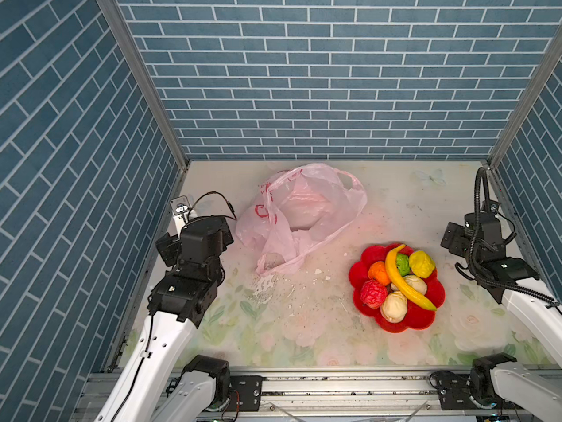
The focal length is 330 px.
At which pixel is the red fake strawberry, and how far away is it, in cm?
(373, 292), 83.3 cm
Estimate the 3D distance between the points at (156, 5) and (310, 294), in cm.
86.5
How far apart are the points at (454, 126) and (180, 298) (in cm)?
101.7
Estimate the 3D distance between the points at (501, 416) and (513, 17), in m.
0.987
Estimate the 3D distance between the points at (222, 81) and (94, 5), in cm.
34.5
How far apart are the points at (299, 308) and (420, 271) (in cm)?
34.2
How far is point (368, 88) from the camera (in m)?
1.036
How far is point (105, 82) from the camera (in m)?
0.839
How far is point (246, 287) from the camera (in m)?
0.921
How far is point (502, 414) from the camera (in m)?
0.730
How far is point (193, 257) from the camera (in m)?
0.539
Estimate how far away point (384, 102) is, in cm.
107.5
